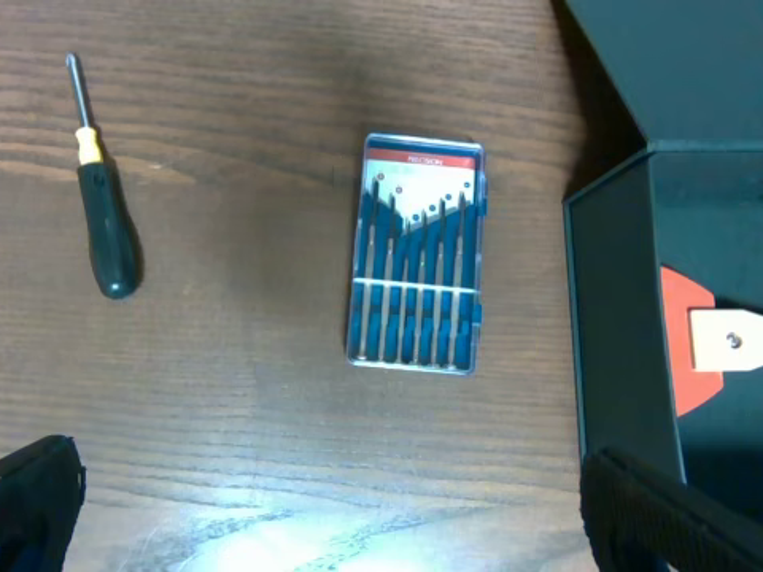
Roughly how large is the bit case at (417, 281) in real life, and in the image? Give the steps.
Physical size ≈ 13.6 cm
Edge pixels: (410, 370), (430, 138)
Size in pixels = √((430 − 410)² + (370 − 138)²) = 233 px
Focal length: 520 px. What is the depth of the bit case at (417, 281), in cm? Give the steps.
Distance = focal length × physical size ÷ size in pixels = 520 × 13.6 ÷ 233 = 30.4 cm
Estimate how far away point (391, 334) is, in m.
0.28
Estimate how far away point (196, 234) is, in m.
0.30
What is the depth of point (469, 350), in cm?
28.4
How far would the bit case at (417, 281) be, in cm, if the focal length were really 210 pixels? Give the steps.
Distance = focal length × physical size ÷ size in pixels = 210 × 13.6 ÷ 233 = 12.3 cm
